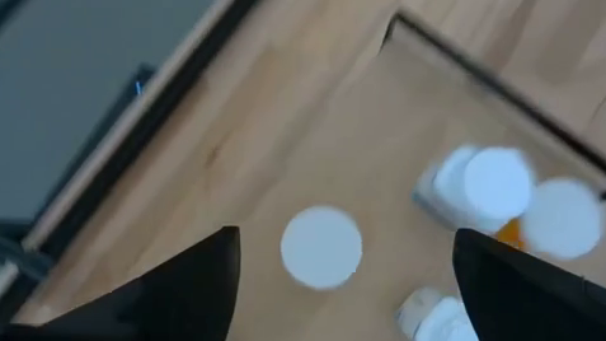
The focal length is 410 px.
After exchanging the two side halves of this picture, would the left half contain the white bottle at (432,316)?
yes
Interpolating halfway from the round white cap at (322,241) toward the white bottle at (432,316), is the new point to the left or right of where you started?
right
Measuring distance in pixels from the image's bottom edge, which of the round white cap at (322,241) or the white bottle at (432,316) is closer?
the white bottle
